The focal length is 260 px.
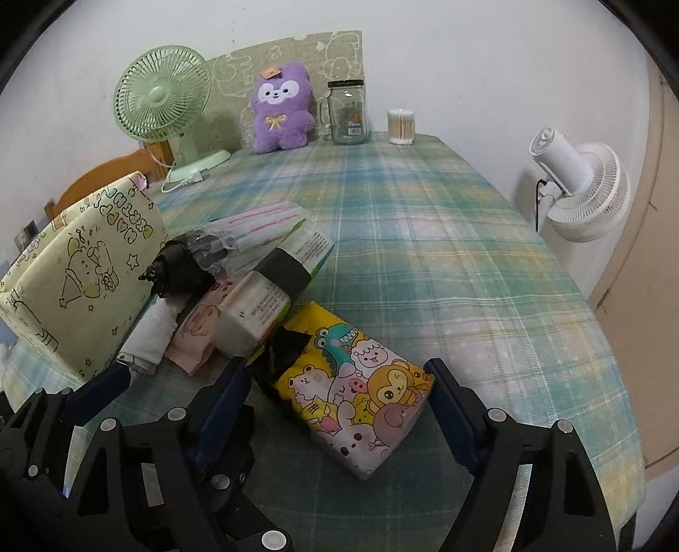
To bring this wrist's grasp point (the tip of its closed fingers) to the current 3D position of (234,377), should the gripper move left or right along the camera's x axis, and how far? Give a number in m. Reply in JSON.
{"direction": "left", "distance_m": 0.042}

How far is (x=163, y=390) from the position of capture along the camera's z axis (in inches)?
4.88

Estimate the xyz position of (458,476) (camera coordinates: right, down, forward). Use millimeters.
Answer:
(52, 79, 84)

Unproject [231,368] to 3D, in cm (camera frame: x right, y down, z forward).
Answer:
(-4.4, 3.1, 9.8)

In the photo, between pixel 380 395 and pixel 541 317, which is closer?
pixel 380 395

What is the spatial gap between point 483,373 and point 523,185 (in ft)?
2.426

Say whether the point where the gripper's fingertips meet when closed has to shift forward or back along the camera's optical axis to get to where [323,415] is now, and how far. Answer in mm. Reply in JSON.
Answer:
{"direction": "back", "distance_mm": 39}

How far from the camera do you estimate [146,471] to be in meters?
0.086

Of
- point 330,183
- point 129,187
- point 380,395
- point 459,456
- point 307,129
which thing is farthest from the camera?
point 307,129

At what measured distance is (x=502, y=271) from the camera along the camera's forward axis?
16.9cm

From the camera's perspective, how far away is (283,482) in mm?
90

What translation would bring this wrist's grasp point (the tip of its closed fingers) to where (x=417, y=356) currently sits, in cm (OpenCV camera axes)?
(4.1, -0.3, 0.2)

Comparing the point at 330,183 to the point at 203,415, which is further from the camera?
the point at 330,183

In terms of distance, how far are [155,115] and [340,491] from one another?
603mm

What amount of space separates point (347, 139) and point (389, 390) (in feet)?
1.630

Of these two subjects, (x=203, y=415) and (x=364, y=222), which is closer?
(x=203, y=415)

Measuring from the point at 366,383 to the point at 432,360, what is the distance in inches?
1.24

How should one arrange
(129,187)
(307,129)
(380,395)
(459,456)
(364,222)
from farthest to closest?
(307,129) > (364,222) > (129,187) > (380,395) > (459,456)

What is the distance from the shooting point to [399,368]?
0.102 m

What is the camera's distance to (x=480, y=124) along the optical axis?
484 millimetres

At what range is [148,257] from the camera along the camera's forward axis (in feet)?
0.587

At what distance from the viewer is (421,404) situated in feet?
0.299

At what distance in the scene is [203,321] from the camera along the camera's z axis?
146 mm

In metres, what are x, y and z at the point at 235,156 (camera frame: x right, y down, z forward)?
(-0.242, -0.324, 0.525)

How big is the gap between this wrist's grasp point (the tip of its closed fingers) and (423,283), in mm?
80

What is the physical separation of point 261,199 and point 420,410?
0.287 metres

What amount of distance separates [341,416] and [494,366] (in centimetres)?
8.8
